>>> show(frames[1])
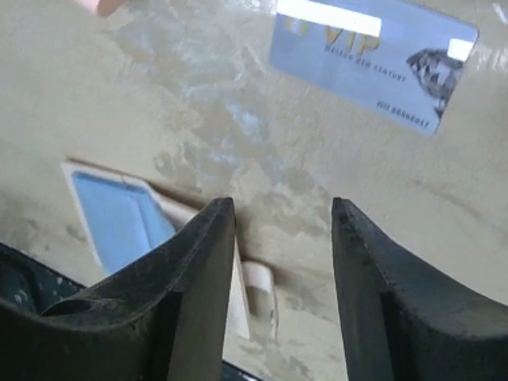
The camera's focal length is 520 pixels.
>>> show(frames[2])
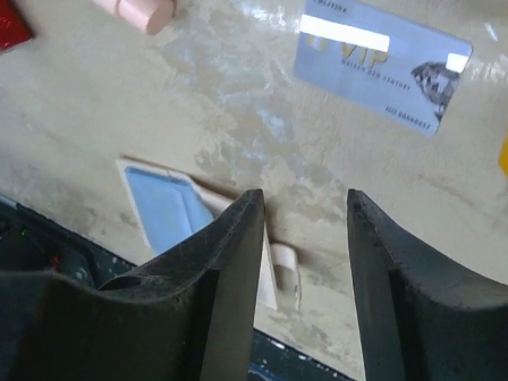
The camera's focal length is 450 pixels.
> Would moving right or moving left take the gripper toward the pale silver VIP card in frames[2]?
right
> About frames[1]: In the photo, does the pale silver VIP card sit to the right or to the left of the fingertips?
right
